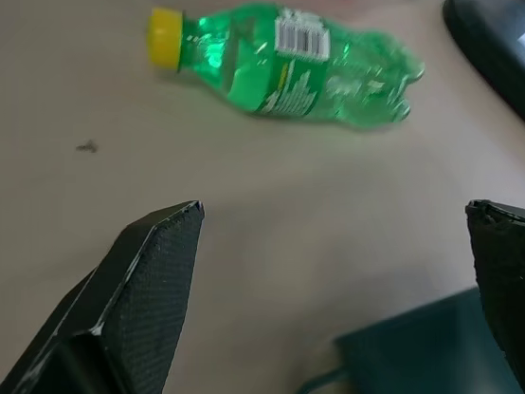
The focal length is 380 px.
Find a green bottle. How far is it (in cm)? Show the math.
Location: (293, 65)
Endpoints: (148, 28), (404, 95)
Span in pixels = √((404 − 148)² + (95 − 28)²) = 265 px
Real span ≈ 15.2 cm
Depth = focal length × real span / span in pixels = 380 × 15.2 / 265 = 21.8 cm
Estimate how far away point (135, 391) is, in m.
0.06
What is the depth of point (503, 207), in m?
0.09
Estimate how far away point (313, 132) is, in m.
0.24
